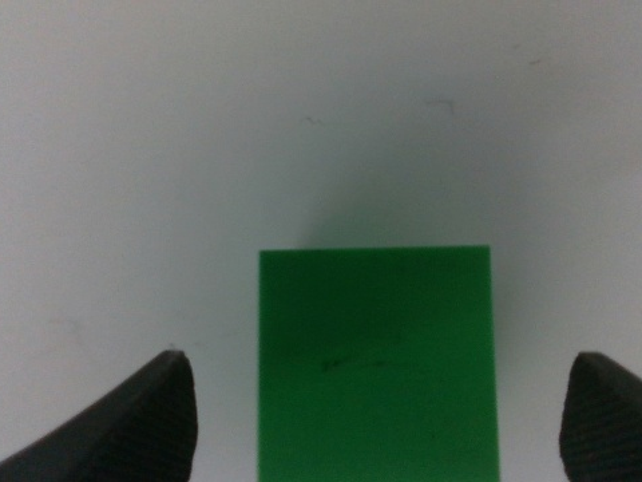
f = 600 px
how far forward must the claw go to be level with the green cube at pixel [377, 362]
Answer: Approximately 13 mm.
